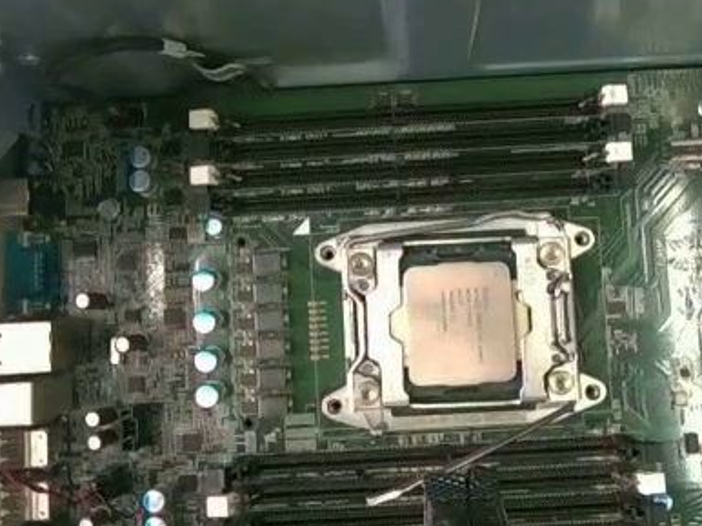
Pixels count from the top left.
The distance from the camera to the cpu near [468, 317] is 25.6 cm.
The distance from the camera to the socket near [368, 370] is 26.4 cm.
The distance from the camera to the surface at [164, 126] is 27.9 cm.
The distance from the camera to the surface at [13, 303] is 27.1 cm.
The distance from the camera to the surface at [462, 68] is 25.9 cm.
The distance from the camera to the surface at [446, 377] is 25.6 cm.
